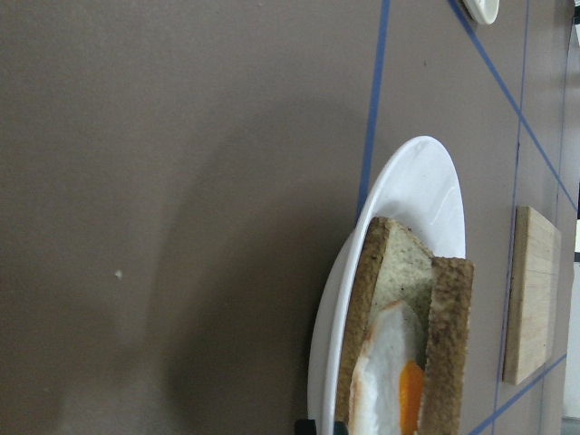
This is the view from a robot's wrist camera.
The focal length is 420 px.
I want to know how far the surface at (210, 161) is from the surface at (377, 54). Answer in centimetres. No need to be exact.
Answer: 15
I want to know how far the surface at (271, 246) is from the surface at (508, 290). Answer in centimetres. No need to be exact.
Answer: 48
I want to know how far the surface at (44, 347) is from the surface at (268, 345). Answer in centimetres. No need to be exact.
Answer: 10
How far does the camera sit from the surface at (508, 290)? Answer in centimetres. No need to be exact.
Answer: 56
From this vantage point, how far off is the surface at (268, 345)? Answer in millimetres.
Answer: 190
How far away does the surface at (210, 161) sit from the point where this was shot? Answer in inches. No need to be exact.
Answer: 6
